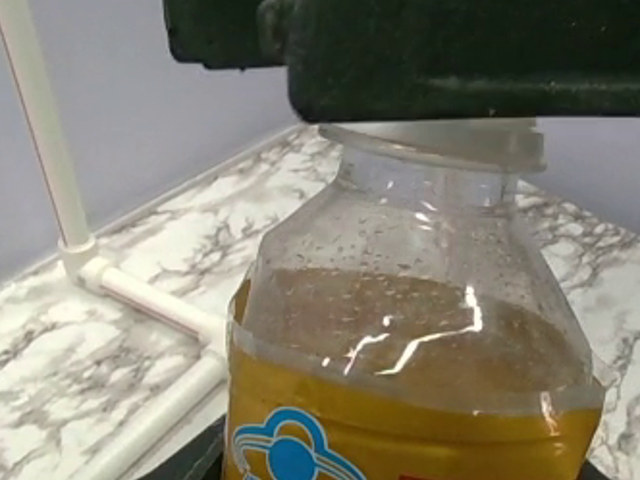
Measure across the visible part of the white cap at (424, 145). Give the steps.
True size ≈ 2.7 cm
Opposite edges: (346, 145), (542, 145)
Apparent size = 542 − 346 = 196 px
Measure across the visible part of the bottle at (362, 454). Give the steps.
True size ≈ 4.7 cm
Opposite edges: (228, 449), (581, 463)
Apparent size = √((581 − 228)² + (463 − 449)²) = 353 px
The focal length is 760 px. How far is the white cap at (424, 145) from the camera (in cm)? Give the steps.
Distance from the camera = focal length × true size ÷ apparent size = 760 × 2.7 ÷ 196 = 10.5 cm
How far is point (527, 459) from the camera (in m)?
0.094
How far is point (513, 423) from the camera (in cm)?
9.2
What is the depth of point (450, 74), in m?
0.080
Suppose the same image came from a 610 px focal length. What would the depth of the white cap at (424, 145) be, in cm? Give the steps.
Distance from the camera = focal length × true size ÷ apparent size = 610 × 2.7 ÷ 196 = 8.4 cm
